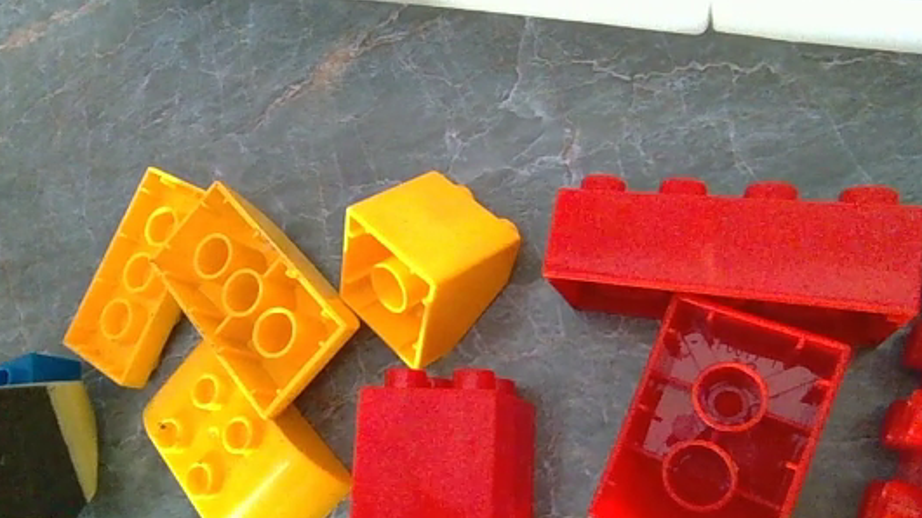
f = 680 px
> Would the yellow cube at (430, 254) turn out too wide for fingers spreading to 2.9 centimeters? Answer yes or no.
Yes
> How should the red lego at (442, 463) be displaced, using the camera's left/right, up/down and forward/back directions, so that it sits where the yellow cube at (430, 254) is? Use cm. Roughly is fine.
left by 0; up by 4; forward by 2
